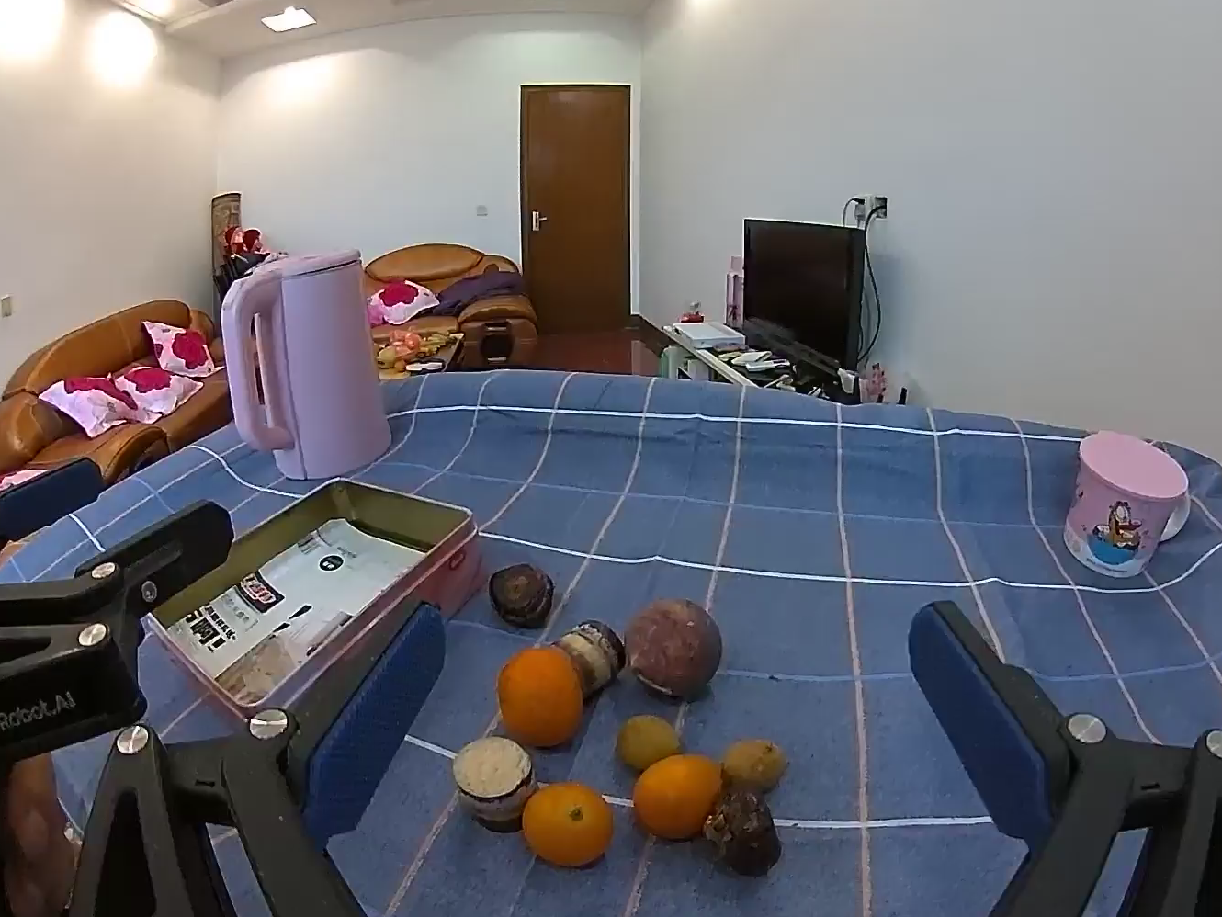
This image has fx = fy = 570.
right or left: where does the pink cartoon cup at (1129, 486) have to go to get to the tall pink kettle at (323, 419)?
left
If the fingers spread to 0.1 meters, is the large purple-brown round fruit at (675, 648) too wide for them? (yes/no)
no
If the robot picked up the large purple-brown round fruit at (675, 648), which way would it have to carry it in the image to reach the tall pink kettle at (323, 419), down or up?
up
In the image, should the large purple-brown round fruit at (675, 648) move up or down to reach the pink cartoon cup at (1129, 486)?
up
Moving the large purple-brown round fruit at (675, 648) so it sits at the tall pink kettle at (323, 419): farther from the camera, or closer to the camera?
farther
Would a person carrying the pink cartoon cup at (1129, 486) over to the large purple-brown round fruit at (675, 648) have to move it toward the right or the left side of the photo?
left
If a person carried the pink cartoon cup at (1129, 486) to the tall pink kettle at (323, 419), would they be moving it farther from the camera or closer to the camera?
farther
